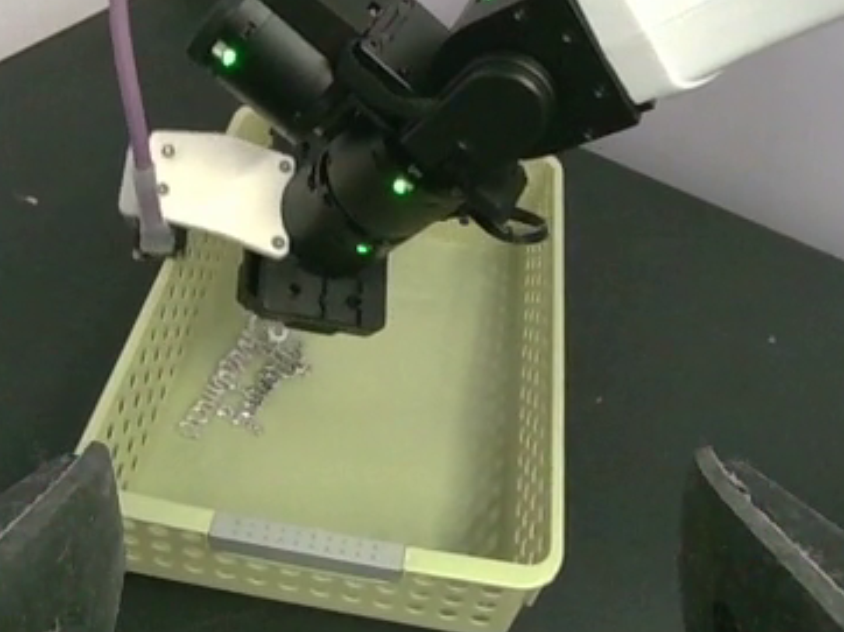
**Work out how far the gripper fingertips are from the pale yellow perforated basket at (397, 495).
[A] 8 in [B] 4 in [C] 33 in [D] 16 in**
[D] 16 in

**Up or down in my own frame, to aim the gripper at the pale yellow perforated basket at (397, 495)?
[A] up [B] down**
[B] down

